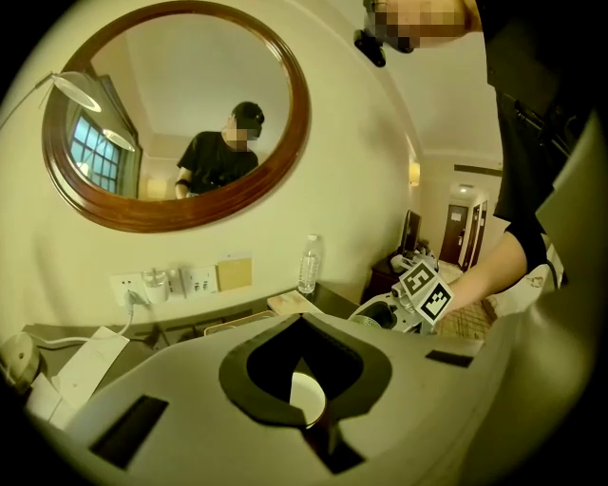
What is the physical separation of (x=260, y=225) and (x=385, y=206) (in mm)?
1086

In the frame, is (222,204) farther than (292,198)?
No

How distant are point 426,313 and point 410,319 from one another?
3.0cm

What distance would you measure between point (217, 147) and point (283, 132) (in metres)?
0.22

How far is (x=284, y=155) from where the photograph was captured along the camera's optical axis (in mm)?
395

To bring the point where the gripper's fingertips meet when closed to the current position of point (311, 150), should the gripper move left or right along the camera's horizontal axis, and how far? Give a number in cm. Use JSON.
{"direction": "right", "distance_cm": 3.3}

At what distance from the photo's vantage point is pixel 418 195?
238.0cm

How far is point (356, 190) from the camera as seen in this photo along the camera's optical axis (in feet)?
2.40

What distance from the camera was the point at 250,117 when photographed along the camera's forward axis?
1.031 ft

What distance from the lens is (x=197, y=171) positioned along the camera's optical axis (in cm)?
27.3

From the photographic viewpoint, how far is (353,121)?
60.9cm

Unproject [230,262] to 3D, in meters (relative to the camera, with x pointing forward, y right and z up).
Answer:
(0.385, -0.199, -0.063)

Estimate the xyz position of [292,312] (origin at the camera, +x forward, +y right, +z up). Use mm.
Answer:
(391, -23, -210)

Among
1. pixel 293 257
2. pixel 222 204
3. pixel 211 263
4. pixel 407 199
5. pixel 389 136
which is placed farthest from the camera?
pixel 407 199

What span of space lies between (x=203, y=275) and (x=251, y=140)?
390mm

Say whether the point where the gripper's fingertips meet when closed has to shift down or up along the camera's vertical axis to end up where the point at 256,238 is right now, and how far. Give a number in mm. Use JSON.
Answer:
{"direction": "up", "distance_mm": 59}

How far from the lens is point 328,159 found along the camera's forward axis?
546 millimetres

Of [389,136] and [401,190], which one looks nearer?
[389,136]

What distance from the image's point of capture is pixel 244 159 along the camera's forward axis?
33.8 cm

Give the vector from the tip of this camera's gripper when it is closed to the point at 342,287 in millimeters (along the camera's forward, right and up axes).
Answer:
(748, 257, -240)

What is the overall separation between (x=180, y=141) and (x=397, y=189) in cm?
167.7

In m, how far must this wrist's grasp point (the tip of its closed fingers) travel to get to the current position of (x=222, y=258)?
0.34

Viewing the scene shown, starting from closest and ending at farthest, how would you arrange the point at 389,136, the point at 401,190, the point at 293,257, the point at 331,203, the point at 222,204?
the point at 222,204 → the point at 293,257 → the point at 331,203 → the point at 389,136 → the point at 401,190

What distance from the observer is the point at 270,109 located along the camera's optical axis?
1.123 ft

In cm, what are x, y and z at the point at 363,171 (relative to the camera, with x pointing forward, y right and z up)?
(74.8, 36.6, 40.2)

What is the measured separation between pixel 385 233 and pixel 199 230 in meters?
1.35

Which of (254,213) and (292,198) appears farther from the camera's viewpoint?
(292,198)
